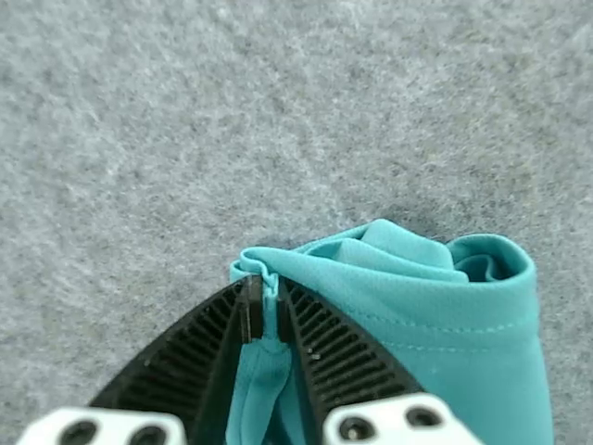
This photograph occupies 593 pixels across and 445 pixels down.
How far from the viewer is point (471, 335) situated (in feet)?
0.38

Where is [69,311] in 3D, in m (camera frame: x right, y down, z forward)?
(-0.066, 0.028, 0.130)

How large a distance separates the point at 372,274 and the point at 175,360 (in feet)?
0.18

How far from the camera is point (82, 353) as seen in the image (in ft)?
0.44

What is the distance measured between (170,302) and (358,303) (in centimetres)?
5.7

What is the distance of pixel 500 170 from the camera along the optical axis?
0.13 metres

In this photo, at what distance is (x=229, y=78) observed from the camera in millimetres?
116

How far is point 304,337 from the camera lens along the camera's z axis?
0.10m

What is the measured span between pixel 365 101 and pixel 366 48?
0.01m

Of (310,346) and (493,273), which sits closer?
(310,346)

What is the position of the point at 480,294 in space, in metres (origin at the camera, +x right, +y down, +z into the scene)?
(0.051, 0.020, 0.112)

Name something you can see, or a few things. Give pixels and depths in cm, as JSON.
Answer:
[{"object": "teal shirt", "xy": [436, 306], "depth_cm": 11.4}]

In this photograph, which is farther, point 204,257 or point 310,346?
point 204,257

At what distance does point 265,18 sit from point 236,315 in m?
0.08

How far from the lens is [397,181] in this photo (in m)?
0.12

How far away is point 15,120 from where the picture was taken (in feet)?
0.38

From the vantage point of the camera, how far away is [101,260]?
12.7cm
